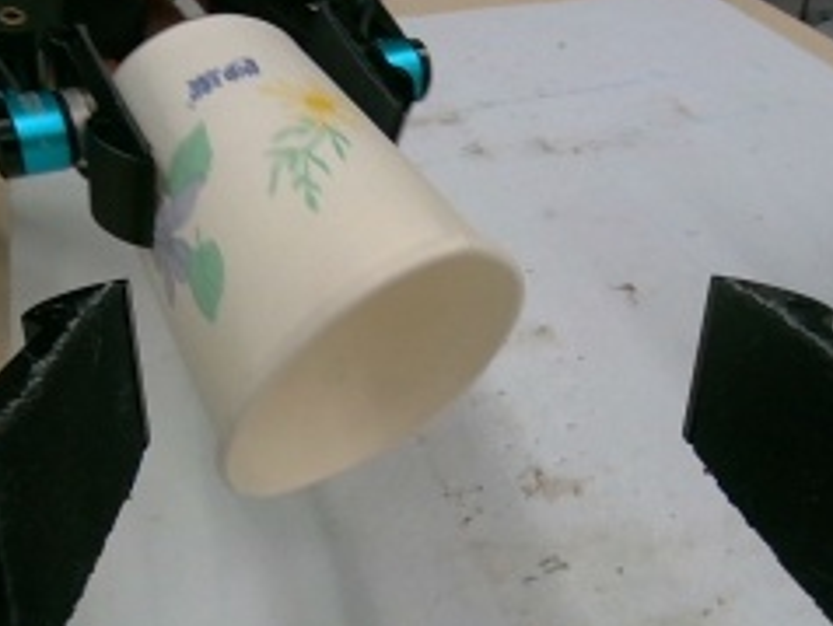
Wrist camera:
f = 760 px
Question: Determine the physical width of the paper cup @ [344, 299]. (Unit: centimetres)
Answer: 5.1

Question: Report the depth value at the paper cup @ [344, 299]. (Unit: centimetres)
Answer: 11.8

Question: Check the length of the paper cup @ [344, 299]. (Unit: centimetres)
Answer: 9.0

